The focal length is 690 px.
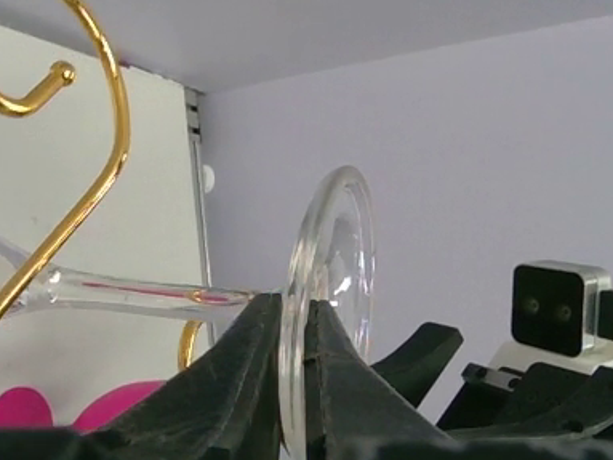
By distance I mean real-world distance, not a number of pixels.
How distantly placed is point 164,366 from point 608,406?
0.59m

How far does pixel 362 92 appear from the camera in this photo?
2.857 feet

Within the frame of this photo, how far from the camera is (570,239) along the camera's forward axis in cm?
79.0

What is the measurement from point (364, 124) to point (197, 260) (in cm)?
26.8

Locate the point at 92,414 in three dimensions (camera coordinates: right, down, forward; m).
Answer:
(-0.159, 0.137, 0.517)

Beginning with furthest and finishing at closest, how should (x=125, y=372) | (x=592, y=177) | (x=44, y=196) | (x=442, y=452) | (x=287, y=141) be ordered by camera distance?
(x=287, y=141) > (x=592, y=177) > (x=125, y=372) > (x=44, y=196) > (x=442, y=452)

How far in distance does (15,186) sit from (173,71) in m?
0.29

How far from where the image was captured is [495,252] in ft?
2.69

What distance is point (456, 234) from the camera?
2.736ft

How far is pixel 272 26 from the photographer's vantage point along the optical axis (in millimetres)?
711

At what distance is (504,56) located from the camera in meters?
0.81

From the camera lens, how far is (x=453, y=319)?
836mm

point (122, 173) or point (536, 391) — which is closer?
point (536, 391)

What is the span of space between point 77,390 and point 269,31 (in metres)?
0.40

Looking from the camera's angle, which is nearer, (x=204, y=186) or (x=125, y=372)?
(x=125, y=372)

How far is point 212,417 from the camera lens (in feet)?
0.27

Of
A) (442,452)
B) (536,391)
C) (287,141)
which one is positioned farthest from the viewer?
(287,141)

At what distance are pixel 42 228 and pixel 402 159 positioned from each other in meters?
0.43

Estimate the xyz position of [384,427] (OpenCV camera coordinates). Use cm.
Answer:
(0.9, 2.3, 8.0)

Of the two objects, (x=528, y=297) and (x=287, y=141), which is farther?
(x=287, y=141)

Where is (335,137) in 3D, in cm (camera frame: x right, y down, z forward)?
(3.8, -11.8, 88.4)

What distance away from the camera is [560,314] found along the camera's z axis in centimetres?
32.7

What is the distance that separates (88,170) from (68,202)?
48 millimetres
